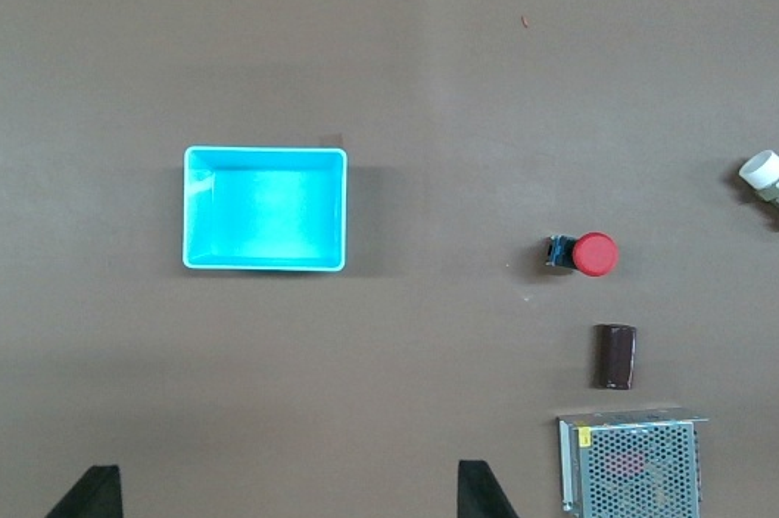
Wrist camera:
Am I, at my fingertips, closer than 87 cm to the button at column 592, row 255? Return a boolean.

true

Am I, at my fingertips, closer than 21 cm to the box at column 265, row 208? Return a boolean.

false

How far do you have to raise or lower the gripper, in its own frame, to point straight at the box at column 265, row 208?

7.9 cm up

